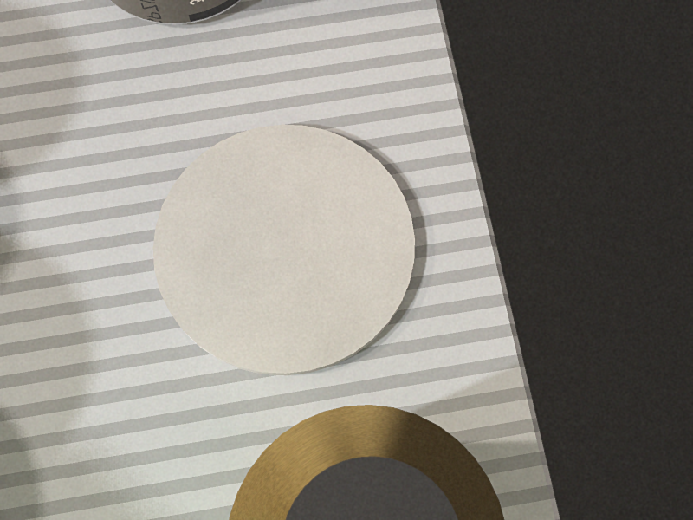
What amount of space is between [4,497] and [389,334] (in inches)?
5.07

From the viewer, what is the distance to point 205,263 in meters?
0.28

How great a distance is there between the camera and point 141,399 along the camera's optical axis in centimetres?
27.6

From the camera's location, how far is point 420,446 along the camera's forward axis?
0.570ft

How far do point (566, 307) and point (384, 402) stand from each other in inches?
33.70

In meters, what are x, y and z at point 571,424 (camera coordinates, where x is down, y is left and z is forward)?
(0.197, -0.270, 1.047)

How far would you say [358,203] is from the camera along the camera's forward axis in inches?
11.46

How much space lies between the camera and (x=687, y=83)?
1.18m

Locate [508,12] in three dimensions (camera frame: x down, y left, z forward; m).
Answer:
(-0.345, -0.225, 1.216)

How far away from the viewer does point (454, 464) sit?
0.18 m

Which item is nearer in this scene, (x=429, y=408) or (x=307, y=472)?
(x=307, y=472)

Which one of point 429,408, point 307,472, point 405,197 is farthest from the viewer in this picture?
point 405,197

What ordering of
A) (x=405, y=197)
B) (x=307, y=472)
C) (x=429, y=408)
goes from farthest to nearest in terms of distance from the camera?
(x=405, y=197), (x=429, y=408), (x=307, y=472)

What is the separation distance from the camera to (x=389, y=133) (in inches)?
11.93

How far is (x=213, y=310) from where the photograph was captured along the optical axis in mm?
280

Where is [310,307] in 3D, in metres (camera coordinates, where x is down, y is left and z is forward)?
(0.015, 0.012, 0.280)

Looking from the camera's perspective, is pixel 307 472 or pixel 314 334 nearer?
pixel 307 472

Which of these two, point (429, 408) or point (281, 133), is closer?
point (429, 408)

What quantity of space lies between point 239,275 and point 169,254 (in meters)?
0.02

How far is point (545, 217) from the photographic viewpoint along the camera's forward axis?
1125 millimetres

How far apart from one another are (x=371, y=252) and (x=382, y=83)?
2.54 inches

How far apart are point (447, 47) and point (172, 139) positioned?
103mm

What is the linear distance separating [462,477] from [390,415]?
0.02 meters
